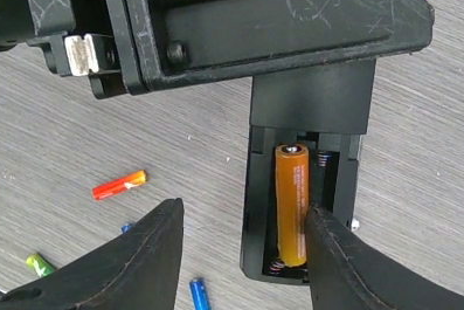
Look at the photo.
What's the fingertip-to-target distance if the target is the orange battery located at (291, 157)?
Approx. 2.6cm
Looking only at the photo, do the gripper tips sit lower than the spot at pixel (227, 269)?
No
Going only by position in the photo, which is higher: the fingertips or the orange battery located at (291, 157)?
The orange battery located at (291, 157)
